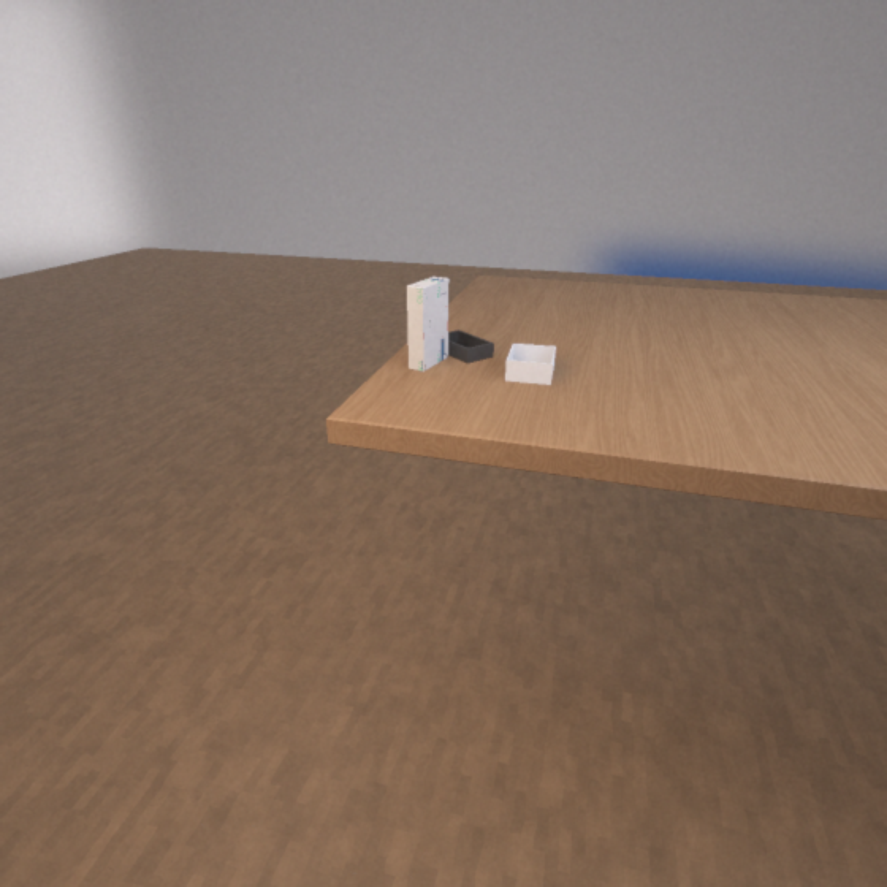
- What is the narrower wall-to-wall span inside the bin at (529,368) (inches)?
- 2 inches
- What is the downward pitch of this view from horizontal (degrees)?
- 28 degrees
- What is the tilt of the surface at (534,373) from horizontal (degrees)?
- 90 degrees
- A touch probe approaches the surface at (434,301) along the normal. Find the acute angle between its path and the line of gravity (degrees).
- 90 degrees
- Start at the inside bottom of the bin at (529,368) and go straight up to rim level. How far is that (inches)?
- 1 inch
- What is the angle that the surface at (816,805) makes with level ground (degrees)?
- 0 degrees
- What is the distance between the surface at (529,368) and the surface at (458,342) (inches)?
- 6 inches
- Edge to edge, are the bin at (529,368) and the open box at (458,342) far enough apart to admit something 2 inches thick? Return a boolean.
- false
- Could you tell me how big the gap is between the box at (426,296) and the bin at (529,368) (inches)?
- 3 inches
